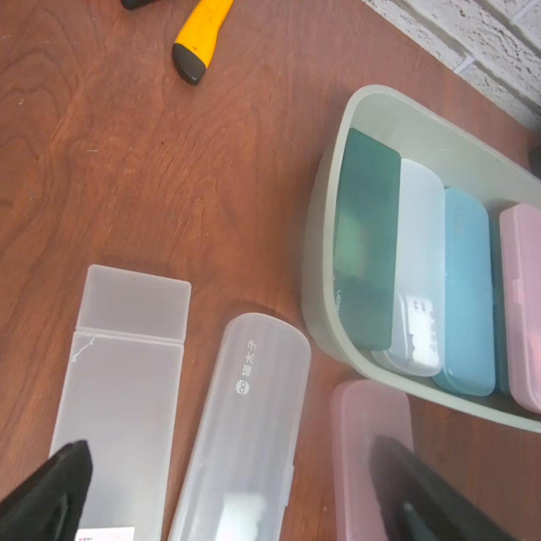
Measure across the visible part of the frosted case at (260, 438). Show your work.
Real span ≈ 7.5 cm
Edges: (201, 423), (294, 448)
Span in pixels = √((294 - 201)² + (448 - 423)²) = 96 px
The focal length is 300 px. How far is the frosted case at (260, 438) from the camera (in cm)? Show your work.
Distance = focal length × real span / span in pixels = 300 × 7.5 / 96 = 23.4 cm
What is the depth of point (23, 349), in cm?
20.1
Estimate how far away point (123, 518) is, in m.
0.184
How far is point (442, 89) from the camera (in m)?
0.432
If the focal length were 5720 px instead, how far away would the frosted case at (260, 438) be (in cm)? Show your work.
Distance = focal length × real span / span in pixels = 5720 × 7.5 / 96 = 446.9 cm
